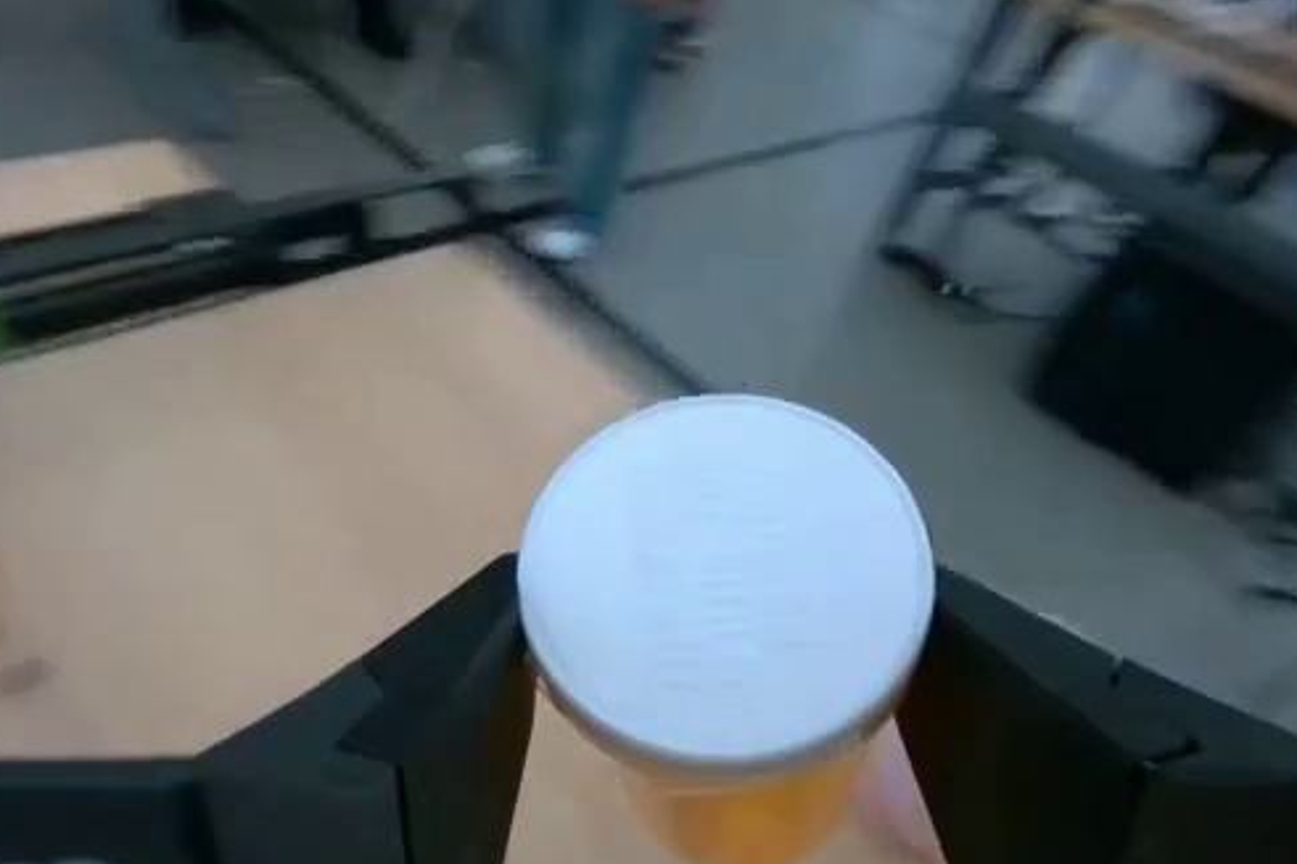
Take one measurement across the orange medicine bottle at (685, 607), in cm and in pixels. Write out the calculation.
Real span ≈ 4.2 cm
Edges: (525, 540), (900, 698)
Apparent span = √((900 - 525)² + (698 - 540)²) = 407 px
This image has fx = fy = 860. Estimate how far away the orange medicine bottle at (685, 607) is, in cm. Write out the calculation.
Depth = focal length · real span / apparent span = 860 · 4.2 / 407 = 8.9 cm
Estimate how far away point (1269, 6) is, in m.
2.141
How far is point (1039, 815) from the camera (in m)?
0.070
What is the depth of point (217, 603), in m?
0.211
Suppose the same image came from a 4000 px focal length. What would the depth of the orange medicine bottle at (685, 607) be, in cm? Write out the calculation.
Depth = focal length · real span / apparent span = 4000 · 4.2 / 407 = 41.3 cm
